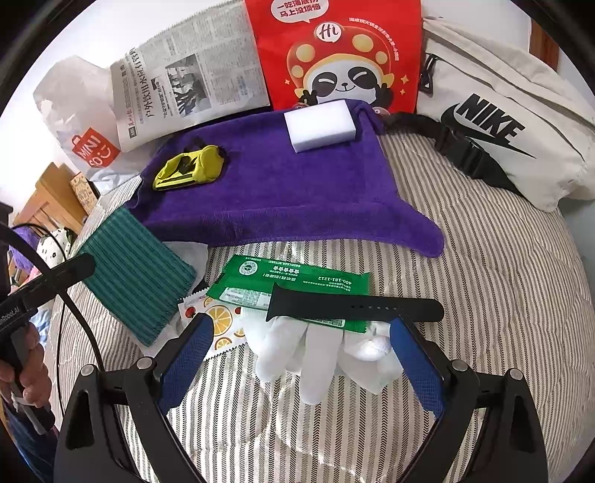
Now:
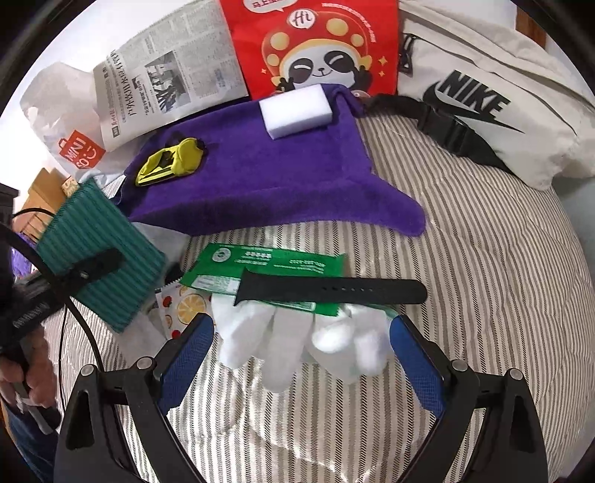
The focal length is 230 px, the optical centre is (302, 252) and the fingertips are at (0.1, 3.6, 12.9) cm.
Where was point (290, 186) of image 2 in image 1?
[317, 204]
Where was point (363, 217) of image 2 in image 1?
[387, 237]
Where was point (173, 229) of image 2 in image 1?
[196, 240]
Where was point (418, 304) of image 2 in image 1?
[435, 321]
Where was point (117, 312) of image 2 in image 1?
[138, 321]
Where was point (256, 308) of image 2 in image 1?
[288, 323]
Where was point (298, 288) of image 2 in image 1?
[327, 305]
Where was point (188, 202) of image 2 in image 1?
[210, 212]
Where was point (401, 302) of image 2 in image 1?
[420, 320]
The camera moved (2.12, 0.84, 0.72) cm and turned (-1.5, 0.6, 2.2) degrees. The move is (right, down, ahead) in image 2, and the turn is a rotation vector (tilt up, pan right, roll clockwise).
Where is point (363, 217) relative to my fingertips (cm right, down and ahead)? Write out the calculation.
Same point in image 1: (387, 237)
Lens distortion: too large to triangulate
Estimated depth ≈ 18.5 cm
Right of the camera ≈ 5.1 cm
Down from the camera ≈ -3.0 cm
Offset = (right, down, depth) - fingertips = (5.1, -3.0, 18.5) - (0.1, 3.6, 12.9) = (5.0, -6.6, 5.6) cm
Between the fingers? no
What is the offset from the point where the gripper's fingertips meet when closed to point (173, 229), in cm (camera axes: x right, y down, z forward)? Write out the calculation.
Same point in image 1: (196, 240)
Lens distortion: too large to triangulate
Estimated depth ≈ 20.7 cm
Right of the camera ≈ -13.1 cm
Down from the camera ≈ -2.4 cm
Offset = (right, down, depth) - fingertips = (-13.1, -2.4, 20.7) - (0.1, 3.6, 12.9) = (-13.2, -6.0, 7.8) cm
Between the fingers? no
